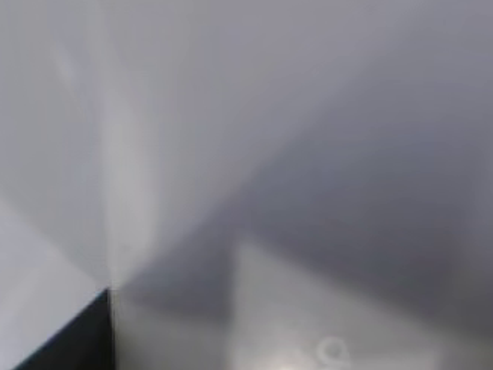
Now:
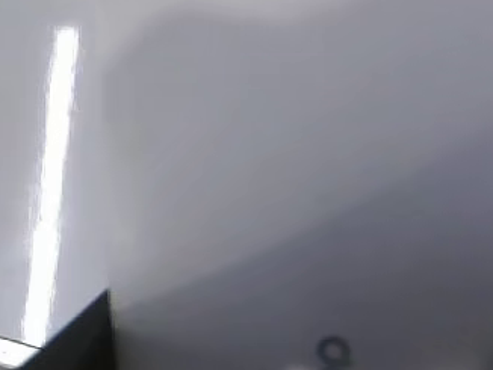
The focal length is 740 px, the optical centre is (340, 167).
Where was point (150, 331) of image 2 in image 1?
moved
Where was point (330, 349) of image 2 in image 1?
moved
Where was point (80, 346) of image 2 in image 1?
on the gripper
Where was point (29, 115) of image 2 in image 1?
out of view
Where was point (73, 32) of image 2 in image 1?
out of view
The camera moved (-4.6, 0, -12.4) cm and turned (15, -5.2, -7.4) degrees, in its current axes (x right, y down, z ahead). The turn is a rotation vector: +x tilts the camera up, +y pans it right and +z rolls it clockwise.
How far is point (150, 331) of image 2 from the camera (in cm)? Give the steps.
Match in image 1: it moved, so can't triangulate
Estimated depth ≈ 9.7 cm
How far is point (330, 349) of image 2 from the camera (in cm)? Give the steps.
Match in image 1: it moved, so can't triangulate
Estimated depth ≈ 9.6 cm
